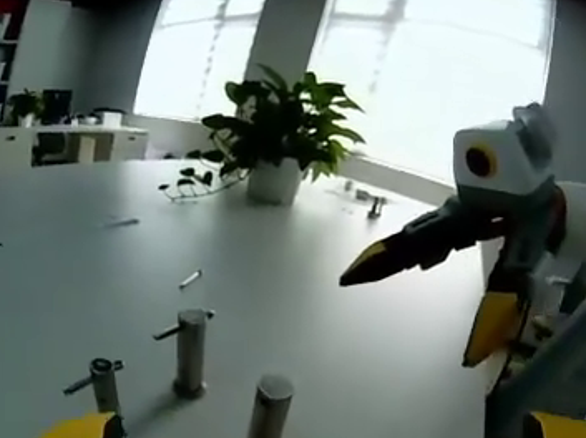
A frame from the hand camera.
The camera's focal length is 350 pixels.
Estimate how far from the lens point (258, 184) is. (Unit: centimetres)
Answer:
Somewhere near 89.6cm.
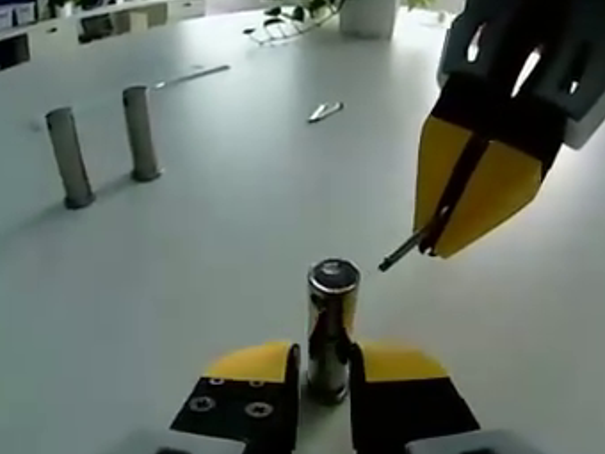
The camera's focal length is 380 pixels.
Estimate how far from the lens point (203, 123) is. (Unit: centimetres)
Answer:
Somewhere near 33.9cm.
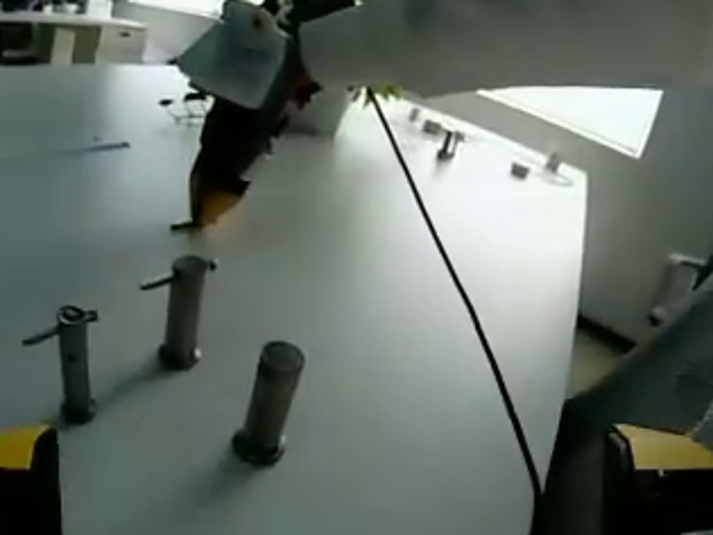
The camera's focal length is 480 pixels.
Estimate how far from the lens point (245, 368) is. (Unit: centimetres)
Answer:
Somewhere near 28.4cm.
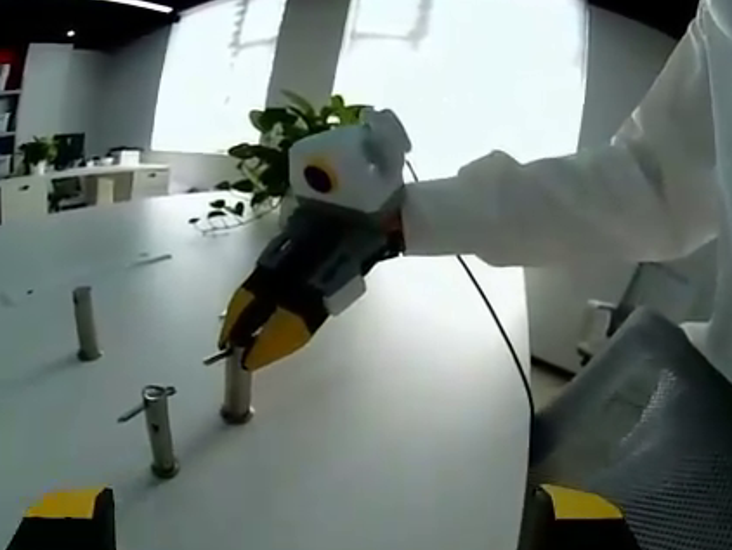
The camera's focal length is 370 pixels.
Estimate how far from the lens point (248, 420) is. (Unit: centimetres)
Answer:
Somewhere near 24.6cm.
